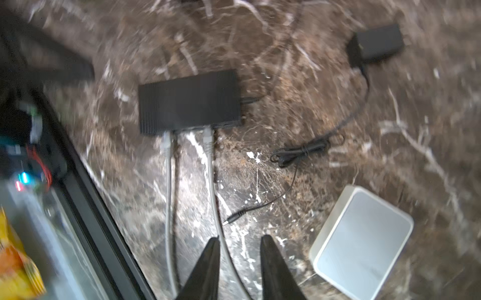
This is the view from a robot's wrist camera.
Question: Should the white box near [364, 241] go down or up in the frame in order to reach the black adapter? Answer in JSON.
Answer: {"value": "up"}

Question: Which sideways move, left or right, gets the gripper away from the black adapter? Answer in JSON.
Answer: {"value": "left"}

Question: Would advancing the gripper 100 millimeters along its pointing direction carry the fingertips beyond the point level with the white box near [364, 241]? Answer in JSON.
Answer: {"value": true}

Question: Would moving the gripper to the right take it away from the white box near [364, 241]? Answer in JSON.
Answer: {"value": false}

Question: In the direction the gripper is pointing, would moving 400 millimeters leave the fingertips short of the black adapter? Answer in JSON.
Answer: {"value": false}

